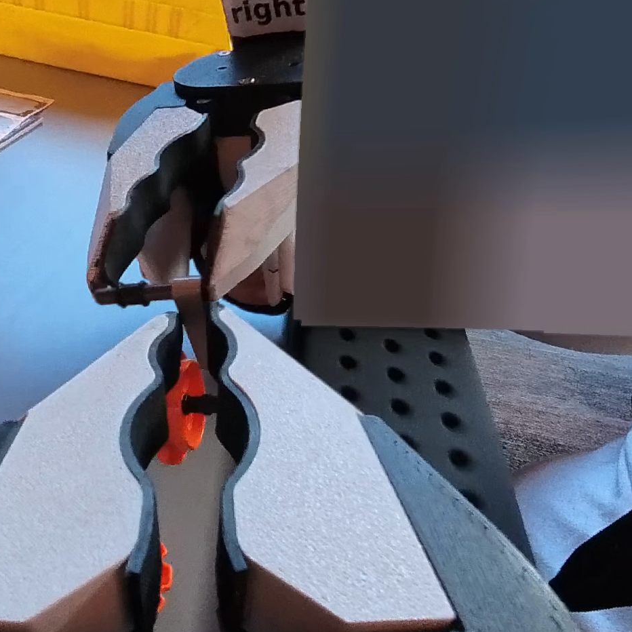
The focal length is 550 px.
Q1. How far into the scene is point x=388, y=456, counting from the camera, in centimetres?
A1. 9.0 centimetres

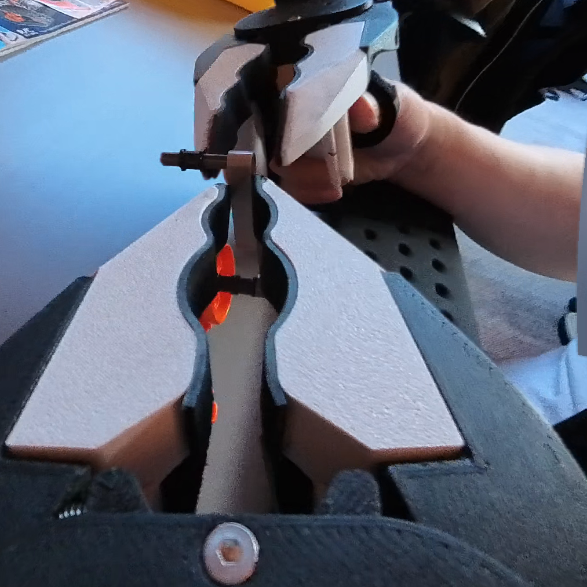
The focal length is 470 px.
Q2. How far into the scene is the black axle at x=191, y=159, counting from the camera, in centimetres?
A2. 13.9 centimetres

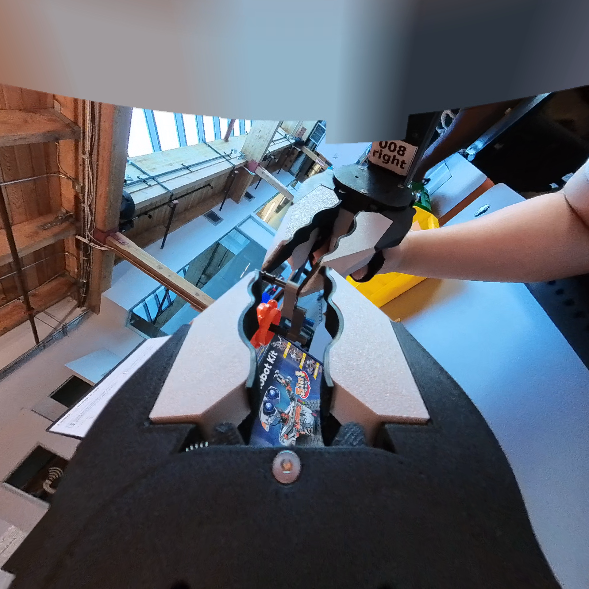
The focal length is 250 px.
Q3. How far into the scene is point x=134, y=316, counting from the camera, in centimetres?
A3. 438.9 centimetres

